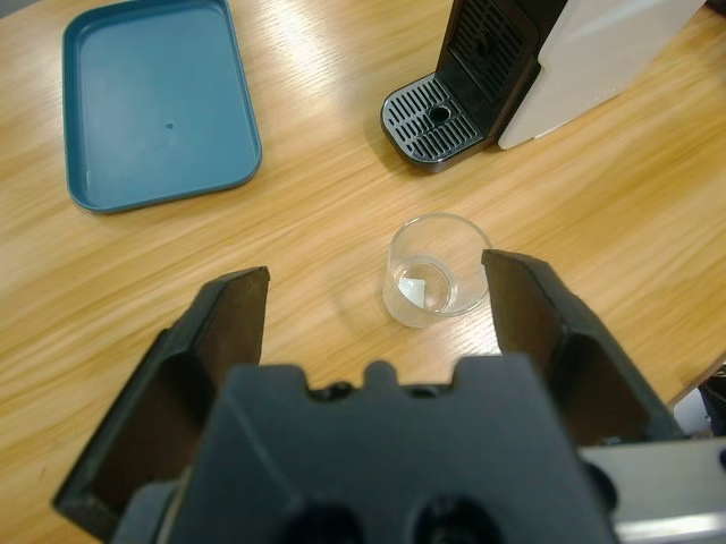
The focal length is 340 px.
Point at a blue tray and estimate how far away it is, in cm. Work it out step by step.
Pixel: (160, 118)
Opposite edges: (65, 118), (244, 81)
Apparent size = sqrt((244 - 65)**2 + (118 - 81)**2) = 183 px
True size ~ 17.0 cm
Distance from the camera = focal length * true size / apparent size = 340 * 17.0 / 183 = 31.6 cm
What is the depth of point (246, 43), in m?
0.346
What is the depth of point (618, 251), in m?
0.315
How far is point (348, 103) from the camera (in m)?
0.336
